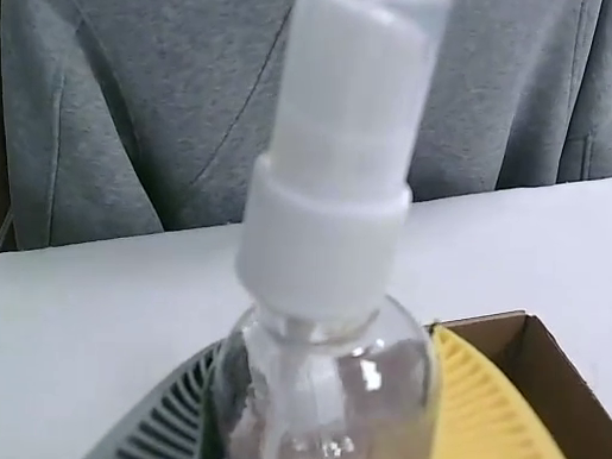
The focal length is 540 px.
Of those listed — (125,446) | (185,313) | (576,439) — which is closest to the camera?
(125,446)

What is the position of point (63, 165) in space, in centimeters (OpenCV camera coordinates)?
(-17.6, -4.6, 39.3)

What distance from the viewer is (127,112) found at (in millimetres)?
389

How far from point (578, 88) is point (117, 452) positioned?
1.497 ft

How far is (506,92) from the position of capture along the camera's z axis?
428mm

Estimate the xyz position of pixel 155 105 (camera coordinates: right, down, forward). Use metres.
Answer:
(-0.107, -0.088, 0.384)

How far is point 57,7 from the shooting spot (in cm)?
34.7

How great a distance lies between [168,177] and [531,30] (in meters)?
0.295

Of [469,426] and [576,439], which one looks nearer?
[469,426]

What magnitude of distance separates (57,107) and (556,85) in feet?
1.243

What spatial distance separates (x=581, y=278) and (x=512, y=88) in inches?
6.17

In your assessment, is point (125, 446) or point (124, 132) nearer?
point (125, 446)

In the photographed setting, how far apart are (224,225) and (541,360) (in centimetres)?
26.8

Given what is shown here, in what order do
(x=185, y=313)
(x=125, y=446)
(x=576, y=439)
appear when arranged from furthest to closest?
(x=185, y=313) > (x=576, y=439) > (x=125, y=446)

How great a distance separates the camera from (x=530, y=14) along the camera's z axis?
15.70 inches

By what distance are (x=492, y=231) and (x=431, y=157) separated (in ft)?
0.265

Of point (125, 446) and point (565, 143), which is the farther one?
point (565, 143)

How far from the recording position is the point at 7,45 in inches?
14.36

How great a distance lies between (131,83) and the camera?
375 millimetres

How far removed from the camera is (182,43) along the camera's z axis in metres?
0.358

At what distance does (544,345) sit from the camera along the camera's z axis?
25.7 cm

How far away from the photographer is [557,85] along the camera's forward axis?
43.7 centimetres

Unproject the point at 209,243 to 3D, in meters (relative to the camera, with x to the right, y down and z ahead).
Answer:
(-0.076, 0.011, 0.422)
